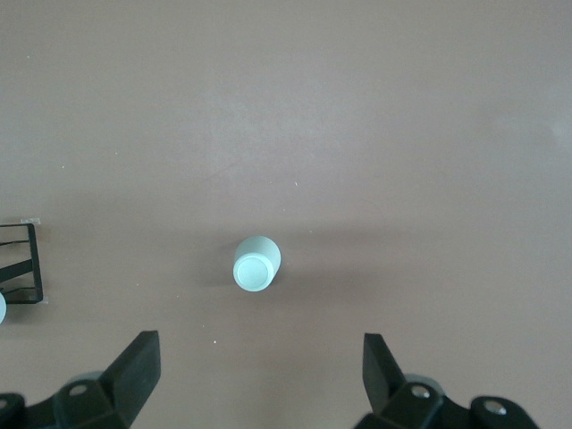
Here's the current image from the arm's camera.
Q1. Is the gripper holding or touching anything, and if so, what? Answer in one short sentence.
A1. The gripper isn't holding or touching anything.

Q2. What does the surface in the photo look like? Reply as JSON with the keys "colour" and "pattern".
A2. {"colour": "greyish beige", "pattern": "plain"}

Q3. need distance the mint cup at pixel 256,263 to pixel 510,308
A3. approx. 439 mm

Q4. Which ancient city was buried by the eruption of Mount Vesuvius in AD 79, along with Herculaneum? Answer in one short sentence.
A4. Pompeii was buried by the eruption.

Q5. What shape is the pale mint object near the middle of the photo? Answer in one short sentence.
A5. It is roughly cylindrical, with a round end.

